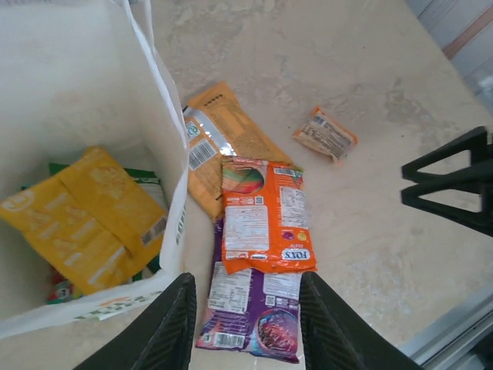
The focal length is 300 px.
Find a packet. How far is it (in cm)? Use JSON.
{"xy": [266, 239], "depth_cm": 40.2}
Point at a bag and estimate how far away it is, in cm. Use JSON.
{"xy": [86, 81], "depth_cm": 27.6}
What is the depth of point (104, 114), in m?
0.327
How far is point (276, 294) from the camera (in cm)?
38.8
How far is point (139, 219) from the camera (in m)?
0.335
